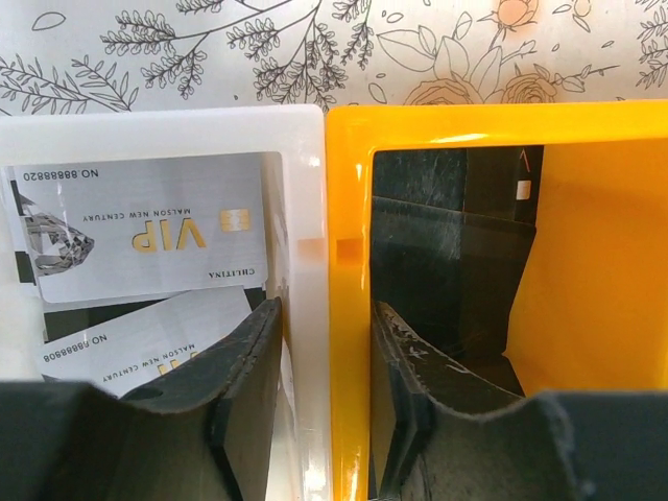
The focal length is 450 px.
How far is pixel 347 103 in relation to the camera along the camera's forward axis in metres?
0.173

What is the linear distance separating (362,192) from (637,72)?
16.6 centimetres

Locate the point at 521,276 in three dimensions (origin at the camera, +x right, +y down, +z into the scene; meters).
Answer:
(0.089, 0.012, 0.213)

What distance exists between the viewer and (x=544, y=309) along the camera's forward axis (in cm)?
19.8

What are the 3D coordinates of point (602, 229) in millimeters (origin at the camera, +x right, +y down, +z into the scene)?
(99, -8, 164)

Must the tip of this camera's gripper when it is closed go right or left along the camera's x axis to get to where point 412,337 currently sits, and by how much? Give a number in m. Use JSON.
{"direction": "right", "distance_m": 0.021}

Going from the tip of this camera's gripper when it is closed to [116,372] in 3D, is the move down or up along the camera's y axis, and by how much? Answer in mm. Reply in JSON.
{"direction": "down", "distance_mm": 30}

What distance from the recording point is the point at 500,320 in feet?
0.714

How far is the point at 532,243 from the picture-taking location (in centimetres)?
20.8

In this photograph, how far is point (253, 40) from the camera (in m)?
0.160

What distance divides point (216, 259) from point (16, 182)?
77 mm

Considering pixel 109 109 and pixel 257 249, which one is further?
pixel 257 249

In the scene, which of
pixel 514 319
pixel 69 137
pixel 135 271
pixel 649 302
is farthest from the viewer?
pixel 514 319

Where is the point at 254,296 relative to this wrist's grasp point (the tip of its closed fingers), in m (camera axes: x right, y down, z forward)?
(-0.031, -0.001, 0.041)

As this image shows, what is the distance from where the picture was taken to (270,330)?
4.69 inches

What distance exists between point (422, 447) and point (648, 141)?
13.0cm

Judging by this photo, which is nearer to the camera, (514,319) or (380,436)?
(380,436)

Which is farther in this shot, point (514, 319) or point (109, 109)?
point (514, 319)

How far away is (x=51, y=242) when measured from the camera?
0.169 metres

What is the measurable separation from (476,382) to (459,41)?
14.2 cm

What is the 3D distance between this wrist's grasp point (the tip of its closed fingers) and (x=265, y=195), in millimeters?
59

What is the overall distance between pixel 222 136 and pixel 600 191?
0.139m

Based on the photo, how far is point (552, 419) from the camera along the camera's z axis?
3.5cm

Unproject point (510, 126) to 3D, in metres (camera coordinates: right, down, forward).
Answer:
(0.044, -0.031, 0.111)

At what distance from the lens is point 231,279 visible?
0.607ft

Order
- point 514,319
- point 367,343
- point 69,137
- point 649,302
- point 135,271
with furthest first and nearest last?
point 514,319, point 135,271, point 649,302, point 367,343, point 69,137
